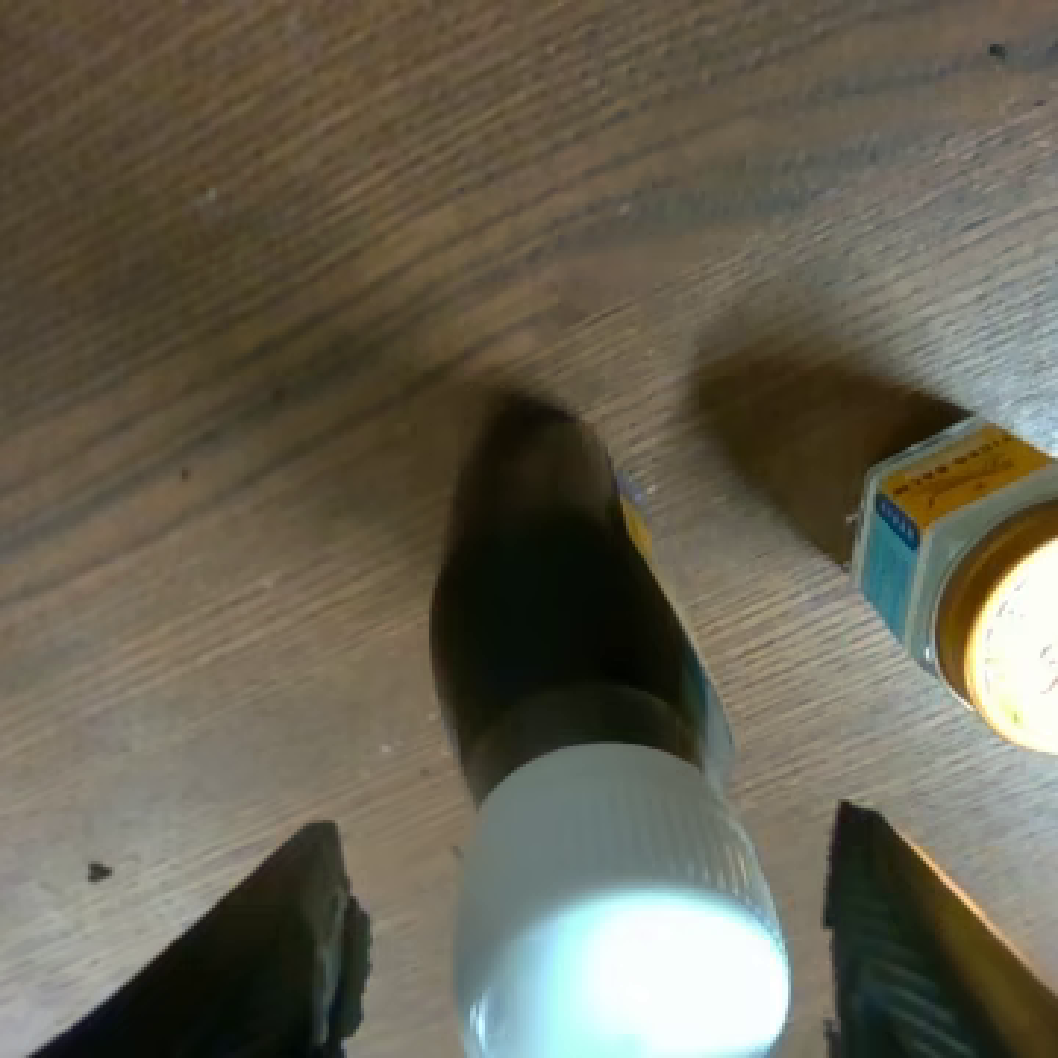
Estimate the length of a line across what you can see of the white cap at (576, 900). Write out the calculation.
Physical size ≈ 2.6 cm
Opposite edges: (462, 900), (768, 900)
Apparent size = 768 − 462 = 306 px
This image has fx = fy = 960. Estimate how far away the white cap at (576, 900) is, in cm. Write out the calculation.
Distance = focal length × physical size ÷ apparent size = 960 × 2.6 ÷ 306 = 8.2 cm
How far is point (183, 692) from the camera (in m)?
0.194
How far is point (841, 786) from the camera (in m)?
0.208
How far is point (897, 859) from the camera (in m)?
0.082
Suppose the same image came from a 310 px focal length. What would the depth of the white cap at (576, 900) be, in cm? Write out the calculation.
Distance = focal length × physical size ÷ apparent size = 310 × 2.6 ÷ 306 = 2.6 cm
